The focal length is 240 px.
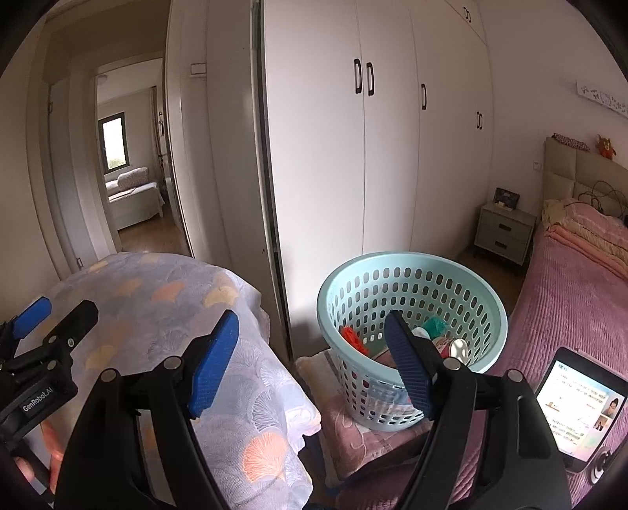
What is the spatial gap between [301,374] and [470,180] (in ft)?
5.268

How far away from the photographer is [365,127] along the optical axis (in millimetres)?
688

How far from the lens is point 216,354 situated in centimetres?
8.5

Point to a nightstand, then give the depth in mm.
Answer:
(506, 231), 1383 mm

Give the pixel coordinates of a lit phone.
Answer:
[581, 403]

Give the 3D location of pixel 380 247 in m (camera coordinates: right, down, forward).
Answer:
(0.274, -0.031, 0.968)

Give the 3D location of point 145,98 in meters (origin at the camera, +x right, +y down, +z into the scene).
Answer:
(-3.246, -3.032, 3.086)

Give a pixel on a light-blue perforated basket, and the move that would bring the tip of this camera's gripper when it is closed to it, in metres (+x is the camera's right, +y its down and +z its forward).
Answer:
(411,310), offset (0.186, 0.069, 0.298)

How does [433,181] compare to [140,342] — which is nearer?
[140,342]

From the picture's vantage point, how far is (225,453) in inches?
5.01

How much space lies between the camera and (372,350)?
1.400ft

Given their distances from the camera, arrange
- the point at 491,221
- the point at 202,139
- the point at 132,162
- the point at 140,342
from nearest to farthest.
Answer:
1. the point at 140,342
2. the point at 202,139
3. the point at 491,221
4. the point at 132,162

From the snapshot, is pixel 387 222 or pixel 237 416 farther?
pixel 387 222

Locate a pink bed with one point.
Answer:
[568, 297]

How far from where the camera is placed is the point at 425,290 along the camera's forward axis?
0.402 metres

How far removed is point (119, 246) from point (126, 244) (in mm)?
477

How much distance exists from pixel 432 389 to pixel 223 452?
0.163 metres

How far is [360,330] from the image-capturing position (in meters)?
0.416

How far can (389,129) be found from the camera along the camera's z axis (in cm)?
75.6

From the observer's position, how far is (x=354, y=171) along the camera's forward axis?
731 millimetres

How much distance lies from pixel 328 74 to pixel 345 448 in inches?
34.21
